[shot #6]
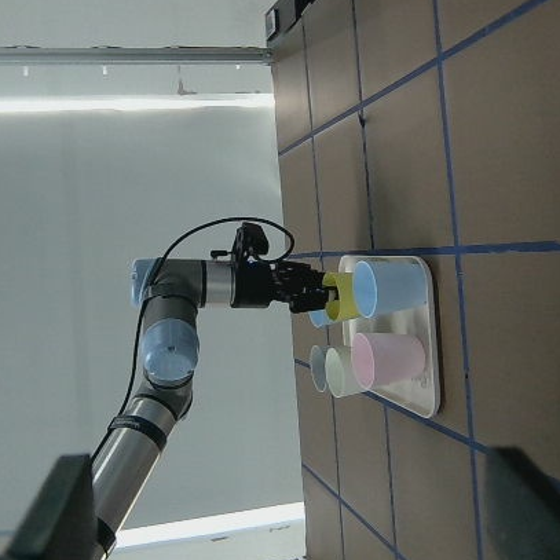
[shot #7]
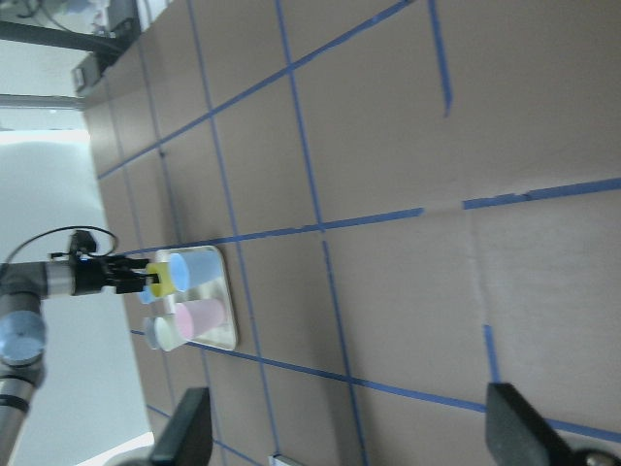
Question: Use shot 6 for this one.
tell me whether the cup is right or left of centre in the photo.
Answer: Right.

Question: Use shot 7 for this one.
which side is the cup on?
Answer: Left.

